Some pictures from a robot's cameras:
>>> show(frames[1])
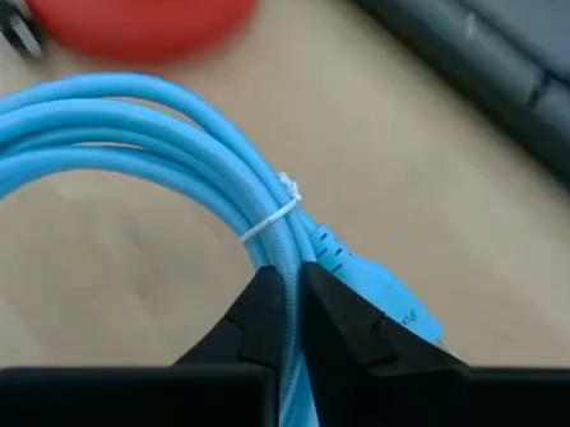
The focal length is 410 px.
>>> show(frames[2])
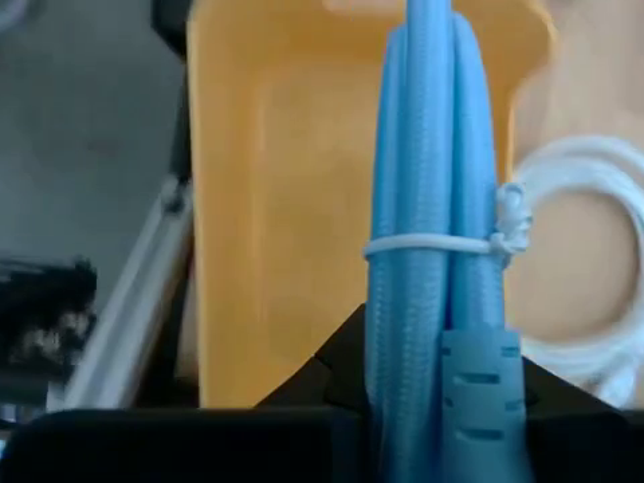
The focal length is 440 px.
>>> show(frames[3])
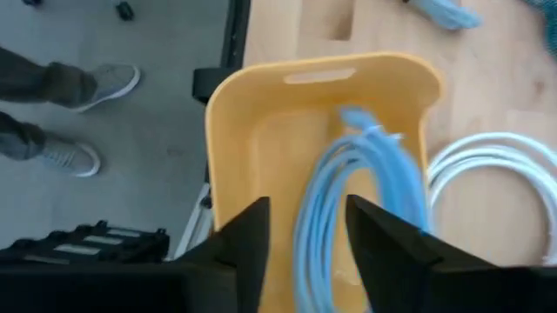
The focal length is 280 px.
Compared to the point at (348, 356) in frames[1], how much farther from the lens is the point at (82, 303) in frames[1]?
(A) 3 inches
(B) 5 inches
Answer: B
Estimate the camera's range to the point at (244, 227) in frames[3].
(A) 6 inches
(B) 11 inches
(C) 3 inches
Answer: C
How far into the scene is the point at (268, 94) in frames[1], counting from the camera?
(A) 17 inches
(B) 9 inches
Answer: B
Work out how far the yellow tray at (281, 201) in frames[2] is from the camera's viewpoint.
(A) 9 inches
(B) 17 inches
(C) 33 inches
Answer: A
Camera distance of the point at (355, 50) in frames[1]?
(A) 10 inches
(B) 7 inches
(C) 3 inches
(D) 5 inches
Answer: A
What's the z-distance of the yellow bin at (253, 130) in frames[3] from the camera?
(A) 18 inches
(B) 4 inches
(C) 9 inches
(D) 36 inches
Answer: C
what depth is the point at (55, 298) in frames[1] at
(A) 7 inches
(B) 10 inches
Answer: A
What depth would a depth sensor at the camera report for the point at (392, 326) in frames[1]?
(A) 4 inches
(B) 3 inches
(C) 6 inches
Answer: B
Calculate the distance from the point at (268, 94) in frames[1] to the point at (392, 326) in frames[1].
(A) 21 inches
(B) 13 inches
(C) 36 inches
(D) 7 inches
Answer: D
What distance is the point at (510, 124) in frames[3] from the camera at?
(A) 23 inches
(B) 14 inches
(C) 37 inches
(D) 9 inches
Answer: D
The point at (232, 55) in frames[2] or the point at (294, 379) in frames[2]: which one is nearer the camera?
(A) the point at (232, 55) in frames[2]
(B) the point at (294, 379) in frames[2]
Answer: B
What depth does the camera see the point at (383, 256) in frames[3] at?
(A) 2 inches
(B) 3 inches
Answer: B
